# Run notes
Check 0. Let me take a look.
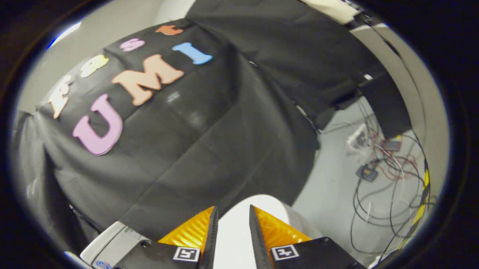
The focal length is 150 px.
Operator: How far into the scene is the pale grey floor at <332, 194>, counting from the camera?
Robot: 20.9 inches.
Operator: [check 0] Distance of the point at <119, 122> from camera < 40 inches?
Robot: Yes.
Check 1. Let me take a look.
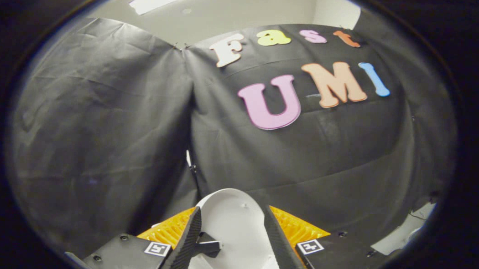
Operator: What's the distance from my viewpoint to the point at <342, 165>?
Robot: 21.9 inches.
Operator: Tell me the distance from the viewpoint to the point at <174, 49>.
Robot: 36.0 inches.
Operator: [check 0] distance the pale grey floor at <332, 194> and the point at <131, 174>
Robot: 35.6 inches.
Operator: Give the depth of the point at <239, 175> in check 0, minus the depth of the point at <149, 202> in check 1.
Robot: 10.7 inches.
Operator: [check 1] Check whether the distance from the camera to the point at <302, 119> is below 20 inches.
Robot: No.
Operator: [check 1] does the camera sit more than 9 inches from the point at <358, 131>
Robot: Yes.
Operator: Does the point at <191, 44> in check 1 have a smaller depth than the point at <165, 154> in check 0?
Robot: No.
